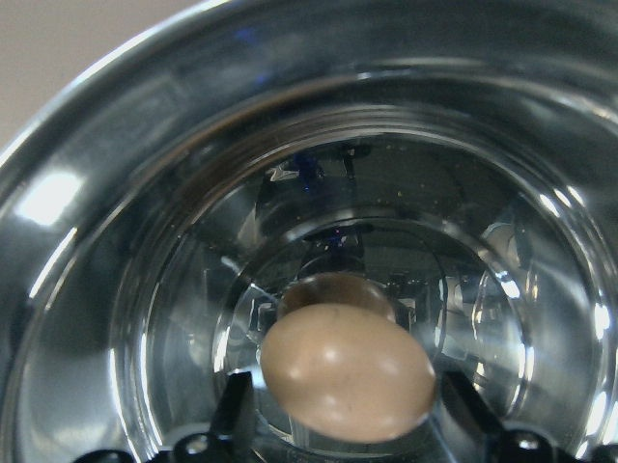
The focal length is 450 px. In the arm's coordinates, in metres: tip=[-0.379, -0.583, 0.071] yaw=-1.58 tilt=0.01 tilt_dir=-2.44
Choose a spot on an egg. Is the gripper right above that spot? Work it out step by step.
Egg: at (348, 371)
Where the gripper would land: (346, 393)
Error right in the image ≈ -0.002 m
Error up in the image ≈ 0.019 m
Image right, in the arm's axes = (cos(yaw), sin(yaw)) = (cos(-1.58), sin(-1.58)) = (-0.009, -1.000)
Image up, in the arm's axes = (-sin(yaw), cos(yaw)) = (1.000, -0.009)
Move = error right · image right + error up · image up = -0.002 · (-0.009, -1.000) + 0.019 · (1.000, -0.009) = (0.019, 0.002) m
New position = tip + move = (-0.379, -0.583) + (0.019, 0.002) = (-0.360, -0.581) m
Length of the move = √(0.019² + 0.002²) = 0.019 m
Lined up (within 0.02 m)? 0.019 < 0.02, so yes
